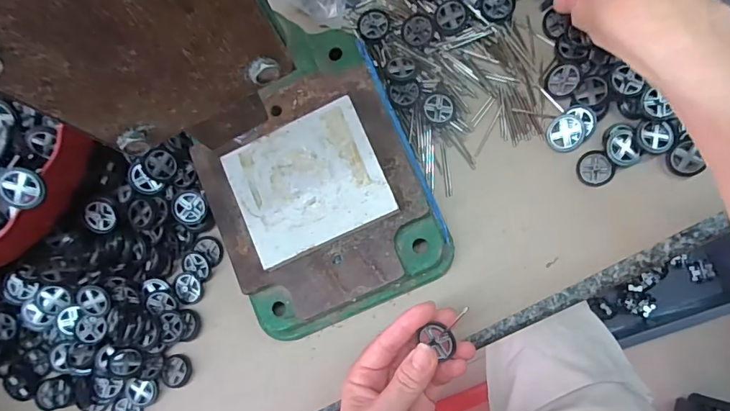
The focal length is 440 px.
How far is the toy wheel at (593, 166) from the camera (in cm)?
33.5
